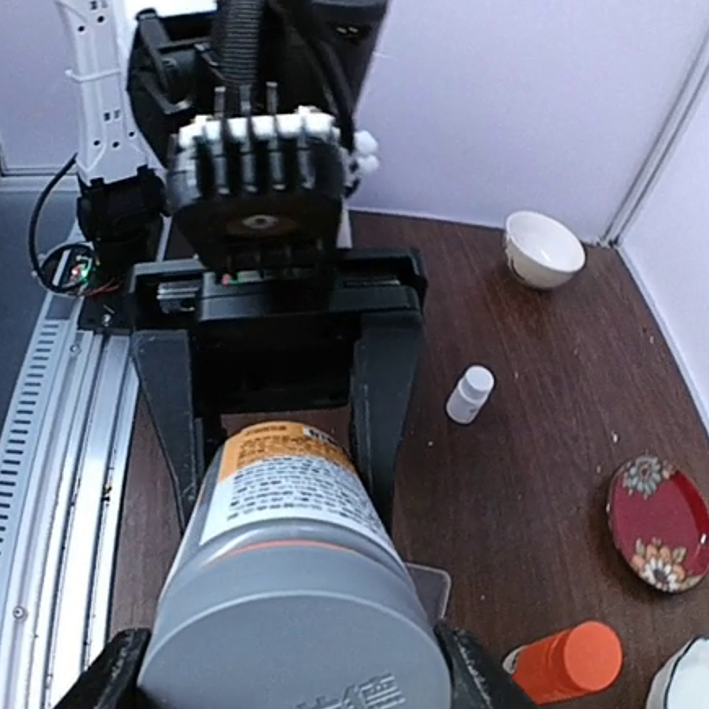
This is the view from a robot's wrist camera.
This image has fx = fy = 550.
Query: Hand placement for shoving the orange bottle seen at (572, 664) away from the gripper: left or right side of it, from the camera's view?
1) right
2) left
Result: 2)
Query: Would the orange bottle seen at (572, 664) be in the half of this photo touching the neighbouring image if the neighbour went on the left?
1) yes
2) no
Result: 2)
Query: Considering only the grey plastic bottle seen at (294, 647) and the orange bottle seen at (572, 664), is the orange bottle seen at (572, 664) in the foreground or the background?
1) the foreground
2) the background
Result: 2)
